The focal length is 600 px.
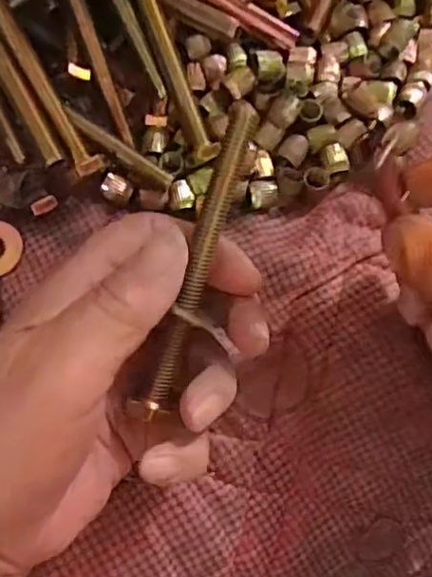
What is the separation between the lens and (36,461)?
0.151 metres

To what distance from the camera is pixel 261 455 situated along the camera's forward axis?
23.5cm

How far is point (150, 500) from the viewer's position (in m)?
0.217

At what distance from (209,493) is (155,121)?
0.520 feet

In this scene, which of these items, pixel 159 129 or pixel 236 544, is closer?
pixel 236 544

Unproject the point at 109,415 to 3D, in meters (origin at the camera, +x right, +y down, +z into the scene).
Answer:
(-0.037, 0.045, 0.204)

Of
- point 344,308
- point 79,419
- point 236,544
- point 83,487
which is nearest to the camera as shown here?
point 79,419

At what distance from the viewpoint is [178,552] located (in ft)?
0.711

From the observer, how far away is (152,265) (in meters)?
0.172

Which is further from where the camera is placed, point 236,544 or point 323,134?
point 323,134

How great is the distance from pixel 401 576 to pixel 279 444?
96 mm

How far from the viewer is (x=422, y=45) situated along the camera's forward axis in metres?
0.299

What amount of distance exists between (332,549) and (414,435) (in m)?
0.058

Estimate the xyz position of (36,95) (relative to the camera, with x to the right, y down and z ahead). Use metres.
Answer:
(-0.070, -0.075, 0.234)

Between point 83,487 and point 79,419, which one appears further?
point 83,487

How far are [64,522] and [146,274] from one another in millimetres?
84

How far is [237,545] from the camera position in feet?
0.743

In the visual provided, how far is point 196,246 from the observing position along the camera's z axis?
19.9 centimetres

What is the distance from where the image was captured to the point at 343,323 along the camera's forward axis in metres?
0.248

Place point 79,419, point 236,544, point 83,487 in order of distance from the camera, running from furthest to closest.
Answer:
point 236,544, point 83,487, point 79,419

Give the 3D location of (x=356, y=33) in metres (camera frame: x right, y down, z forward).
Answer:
(0.065, -0.119, 0.297)

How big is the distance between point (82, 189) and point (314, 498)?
0.162 meters

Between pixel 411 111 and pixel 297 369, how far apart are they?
0.130m
